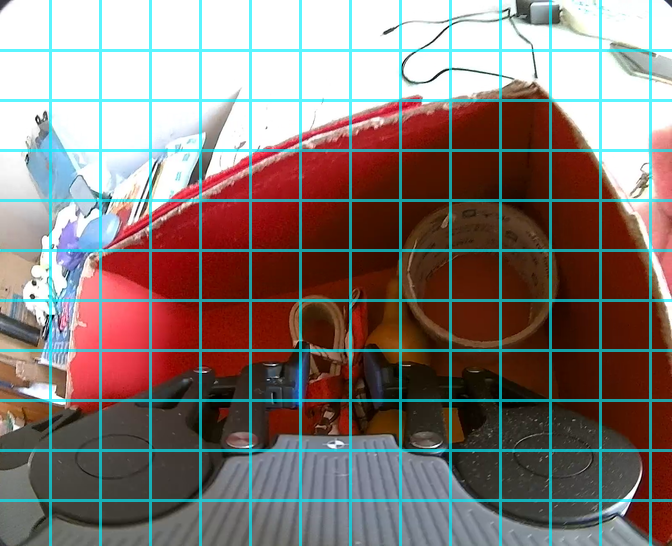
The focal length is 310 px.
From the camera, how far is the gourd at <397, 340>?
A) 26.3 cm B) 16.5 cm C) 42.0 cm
B

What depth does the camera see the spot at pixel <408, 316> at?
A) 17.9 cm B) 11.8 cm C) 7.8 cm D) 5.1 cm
A

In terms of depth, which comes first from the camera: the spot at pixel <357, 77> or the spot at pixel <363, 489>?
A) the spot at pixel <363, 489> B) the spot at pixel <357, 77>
A

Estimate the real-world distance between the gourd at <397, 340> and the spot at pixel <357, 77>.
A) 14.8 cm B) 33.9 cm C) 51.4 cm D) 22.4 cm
B

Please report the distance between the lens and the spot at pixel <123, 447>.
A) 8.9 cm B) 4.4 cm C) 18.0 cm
B

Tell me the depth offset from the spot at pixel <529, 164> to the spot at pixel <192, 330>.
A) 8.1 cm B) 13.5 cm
B

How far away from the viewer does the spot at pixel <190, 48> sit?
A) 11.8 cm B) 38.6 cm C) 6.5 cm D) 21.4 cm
B

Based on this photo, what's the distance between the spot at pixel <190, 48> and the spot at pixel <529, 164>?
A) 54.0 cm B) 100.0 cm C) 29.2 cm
A

